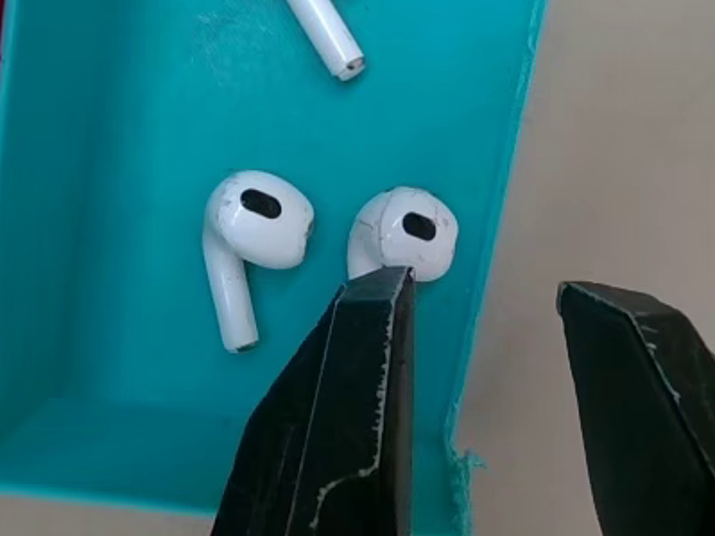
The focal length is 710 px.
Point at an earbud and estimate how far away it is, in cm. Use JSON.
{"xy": [260, 219], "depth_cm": 13.5}
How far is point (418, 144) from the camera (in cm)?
14.6
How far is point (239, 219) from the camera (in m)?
0.135
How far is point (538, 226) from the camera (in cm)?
14.6
